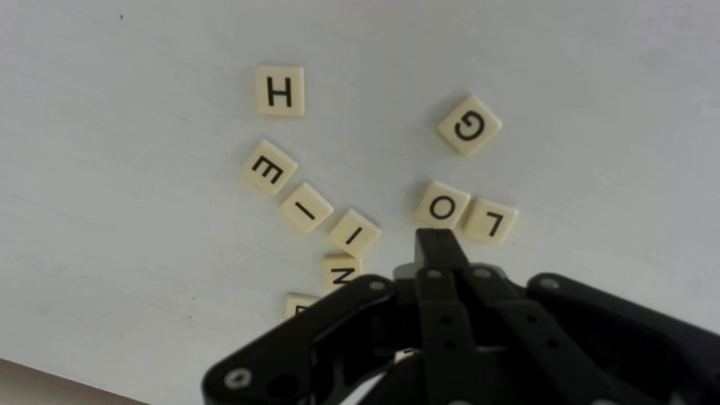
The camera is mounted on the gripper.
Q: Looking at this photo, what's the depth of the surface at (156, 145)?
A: Estimated at 17.7 cm.
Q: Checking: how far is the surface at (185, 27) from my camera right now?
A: 15.5 cm or so.
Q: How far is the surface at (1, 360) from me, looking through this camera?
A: 24.6 cm, roughly.
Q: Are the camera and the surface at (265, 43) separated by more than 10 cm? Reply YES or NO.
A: YES
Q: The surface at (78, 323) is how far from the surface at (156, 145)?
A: Roughly 12.4 cm.
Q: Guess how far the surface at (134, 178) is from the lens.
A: 18.5 cm.
